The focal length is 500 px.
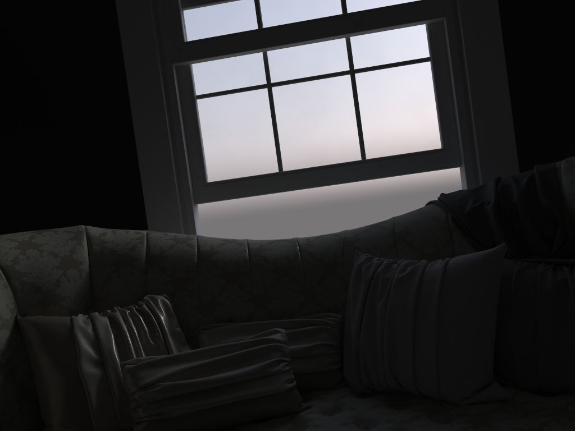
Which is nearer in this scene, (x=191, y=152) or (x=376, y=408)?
(x=376, y=408)

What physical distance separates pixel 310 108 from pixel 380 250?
0.97 m

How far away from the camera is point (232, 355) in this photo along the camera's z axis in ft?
5.06

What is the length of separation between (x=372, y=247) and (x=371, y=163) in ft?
2.28

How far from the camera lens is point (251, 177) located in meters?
2.57

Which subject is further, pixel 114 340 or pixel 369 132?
pixel 369 132

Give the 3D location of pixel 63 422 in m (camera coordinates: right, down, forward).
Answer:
(-0.67, 0.59, 1.49)

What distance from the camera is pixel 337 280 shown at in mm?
1909

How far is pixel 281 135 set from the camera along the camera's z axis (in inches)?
101

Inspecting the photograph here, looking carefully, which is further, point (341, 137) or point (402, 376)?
point (341, 137)

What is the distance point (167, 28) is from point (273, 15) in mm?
541

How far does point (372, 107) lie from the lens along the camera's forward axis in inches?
99.1

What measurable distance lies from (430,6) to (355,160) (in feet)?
2.67

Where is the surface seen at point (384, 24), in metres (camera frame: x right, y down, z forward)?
(0.47, -0.98, 2.42)

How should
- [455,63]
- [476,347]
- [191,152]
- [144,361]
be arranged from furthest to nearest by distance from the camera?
[191,152] > [455,63] > [144,361] > [476,347]

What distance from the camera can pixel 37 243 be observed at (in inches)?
73.1

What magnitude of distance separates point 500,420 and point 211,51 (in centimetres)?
206

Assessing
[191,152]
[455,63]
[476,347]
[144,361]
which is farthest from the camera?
[191,152]

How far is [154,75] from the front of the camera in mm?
2514

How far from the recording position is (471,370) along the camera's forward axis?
1.44 metres

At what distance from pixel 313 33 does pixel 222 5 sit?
0.49m

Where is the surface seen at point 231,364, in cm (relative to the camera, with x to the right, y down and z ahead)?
(-17, 43, 153)

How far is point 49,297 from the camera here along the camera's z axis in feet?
5.82
